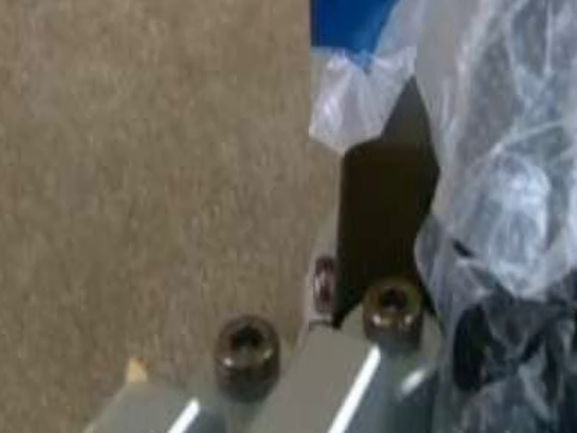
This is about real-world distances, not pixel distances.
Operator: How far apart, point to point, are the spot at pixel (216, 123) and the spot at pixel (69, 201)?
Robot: about 10.1 cm
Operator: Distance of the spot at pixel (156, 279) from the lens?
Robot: about 47.9 cm
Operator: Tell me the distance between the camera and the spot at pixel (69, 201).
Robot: about 47.8 cm
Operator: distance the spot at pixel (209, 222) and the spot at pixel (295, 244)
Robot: about 5.9 cm
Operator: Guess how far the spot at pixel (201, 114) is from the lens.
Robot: about 51.2 cm
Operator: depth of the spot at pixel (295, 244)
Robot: about 50.3 cm
